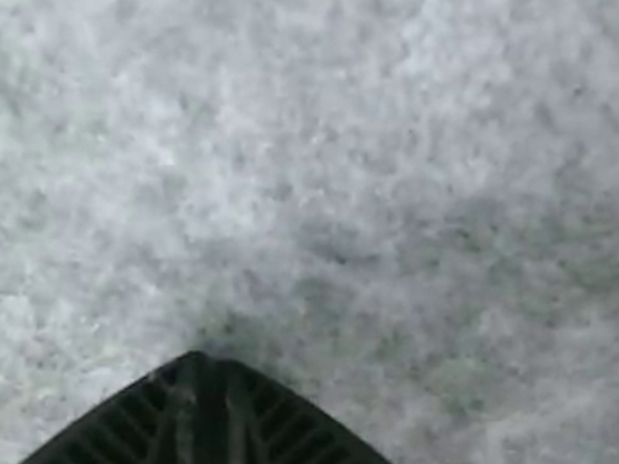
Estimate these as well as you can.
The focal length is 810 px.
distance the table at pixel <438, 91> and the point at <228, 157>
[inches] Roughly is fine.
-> 1 inch.
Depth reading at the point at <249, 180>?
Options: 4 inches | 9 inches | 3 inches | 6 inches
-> 4 inches
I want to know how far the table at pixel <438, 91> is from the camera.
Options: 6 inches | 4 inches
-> 4 inches
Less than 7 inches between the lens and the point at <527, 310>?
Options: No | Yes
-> Yes
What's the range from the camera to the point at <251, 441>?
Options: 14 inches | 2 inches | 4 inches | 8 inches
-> 4 inches
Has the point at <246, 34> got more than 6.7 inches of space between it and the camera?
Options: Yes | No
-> No
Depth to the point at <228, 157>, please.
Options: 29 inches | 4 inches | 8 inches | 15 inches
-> 4 inches
